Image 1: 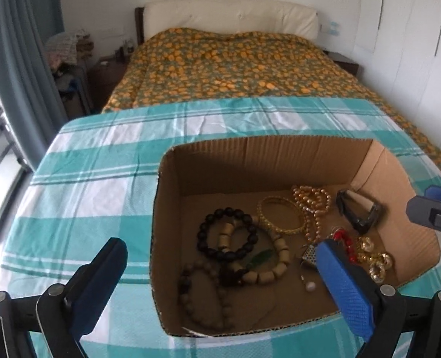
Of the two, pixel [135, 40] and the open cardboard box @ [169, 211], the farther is pixel [135, 40].
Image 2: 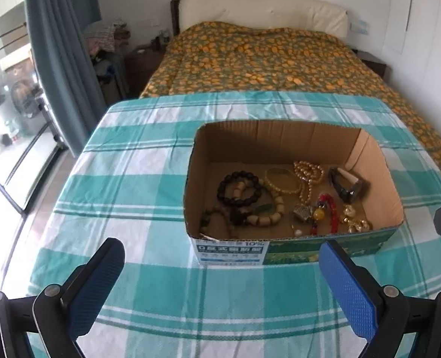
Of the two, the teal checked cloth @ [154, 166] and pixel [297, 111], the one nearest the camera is the teal checked cloth @ [154, 166].
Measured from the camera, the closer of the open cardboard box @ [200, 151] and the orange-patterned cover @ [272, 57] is the open cardboard box.
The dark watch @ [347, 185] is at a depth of 35.6cm.
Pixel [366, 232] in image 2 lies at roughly 23.0cm from the camera.
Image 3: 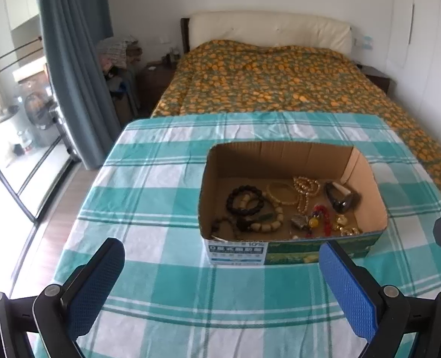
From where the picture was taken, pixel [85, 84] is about 139.2cm away.
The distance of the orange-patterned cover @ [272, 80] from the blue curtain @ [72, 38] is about 152.7cm.
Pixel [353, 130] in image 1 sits 45.5cm from the camera.
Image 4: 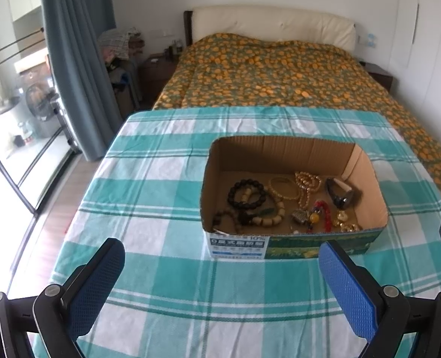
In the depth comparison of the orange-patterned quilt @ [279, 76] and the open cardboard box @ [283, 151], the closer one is the open cardboard box.
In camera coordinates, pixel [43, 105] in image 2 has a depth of 131.1cm.
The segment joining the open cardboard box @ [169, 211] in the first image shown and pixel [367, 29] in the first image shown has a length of 282.1cm.
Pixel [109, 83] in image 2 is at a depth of 181.2cm.
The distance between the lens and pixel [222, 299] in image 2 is 26.7cm.
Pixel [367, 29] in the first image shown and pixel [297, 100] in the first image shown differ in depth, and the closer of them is pixel [297, 100] in the first image shown.
